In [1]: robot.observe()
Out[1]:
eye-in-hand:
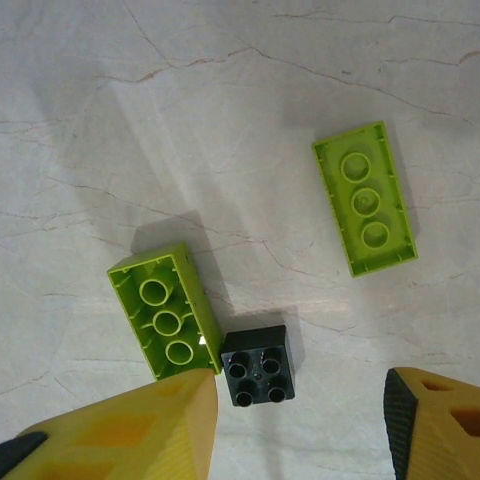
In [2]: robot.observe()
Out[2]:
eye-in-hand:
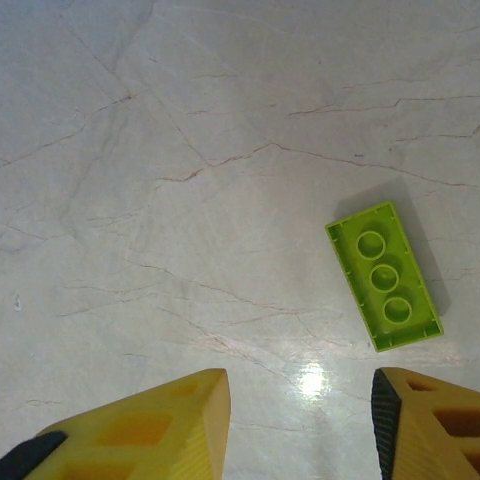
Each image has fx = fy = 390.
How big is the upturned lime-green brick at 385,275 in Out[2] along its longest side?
6.4 cm
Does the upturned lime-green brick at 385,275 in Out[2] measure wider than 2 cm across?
Yes
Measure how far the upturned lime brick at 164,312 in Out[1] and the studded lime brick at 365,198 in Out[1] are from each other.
10.5 cm
